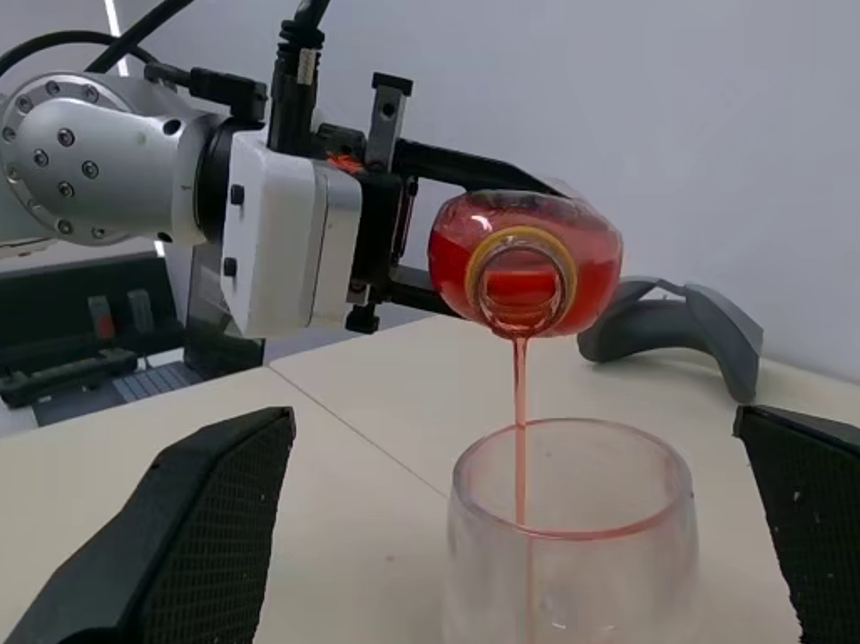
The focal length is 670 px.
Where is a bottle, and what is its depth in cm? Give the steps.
Position in the image: (522, 263)
Endpoints: (429, 265), (619, 265)
Apparent size = 619 - 429 = 190 px
Physical size: about 5.9 cm
Distance = focal length * physical size / apparent size = 670 * 5.9 / 190 = 20.8 cm
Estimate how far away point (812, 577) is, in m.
0.081
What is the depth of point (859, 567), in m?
0.073
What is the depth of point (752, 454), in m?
0.098
